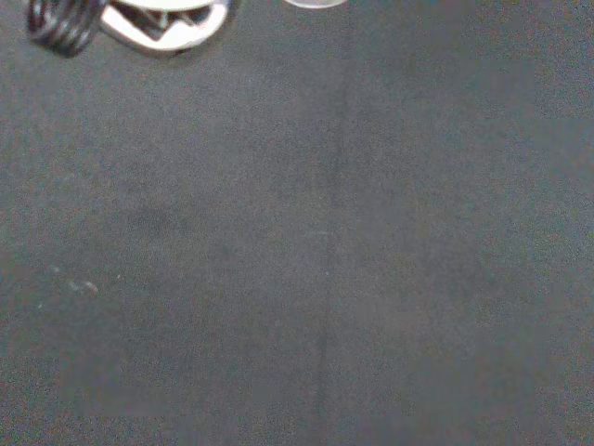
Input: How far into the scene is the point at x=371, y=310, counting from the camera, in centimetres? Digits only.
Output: 26.7
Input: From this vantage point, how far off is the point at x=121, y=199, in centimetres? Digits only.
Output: 25.0
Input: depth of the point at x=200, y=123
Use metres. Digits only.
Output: 0.284
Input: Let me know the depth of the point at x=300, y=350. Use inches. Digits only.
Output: 9.7
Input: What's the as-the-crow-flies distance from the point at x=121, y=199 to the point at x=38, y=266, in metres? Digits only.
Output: 0.044
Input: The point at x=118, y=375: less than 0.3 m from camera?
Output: yes
